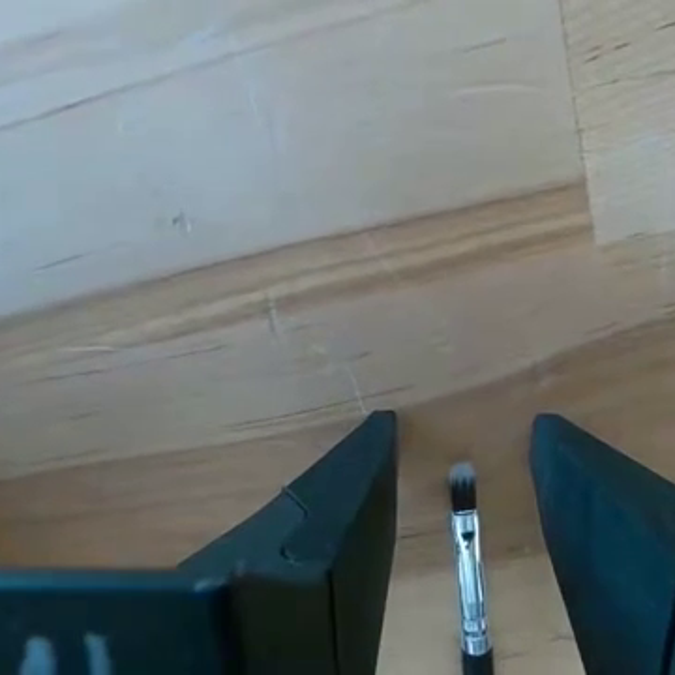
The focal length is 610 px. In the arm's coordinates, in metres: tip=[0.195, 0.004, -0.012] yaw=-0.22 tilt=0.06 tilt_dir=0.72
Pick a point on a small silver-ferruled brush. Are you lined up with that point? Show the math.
Small silver-ferruled brush: pixel (469, 561)
Going straight down, the gripper lands at: (476, 450)
Gap right in the picture ≈ -0.001 m
Gap up in the picture ≈ -0.019 m
Picture right, in the arm's axes = (cos(yaw), sin(yaw)) = (cos(-0.22), sin(-0.22)) = (0.976, -0.218)
Picture up, in the arm's axes = (-sin(yaw), cos(yaw)) = (0.218, 0.976)
Move = gap right × picture right + gap up × picture up = -0.001 × (0.976, -0.218) + (-0.019) × (0.218, 0.976) = (-0.005, -0.018) m
New position = tip + move = (0.195, 0.004) + (-0.005, -0.018) = (0.190, -0.014) m
Distance to move = √((-0.005)² + (-0.018)²) = 0.019 m
Lined up (within 0.02 m)? 0.019 < 0.02, so yes
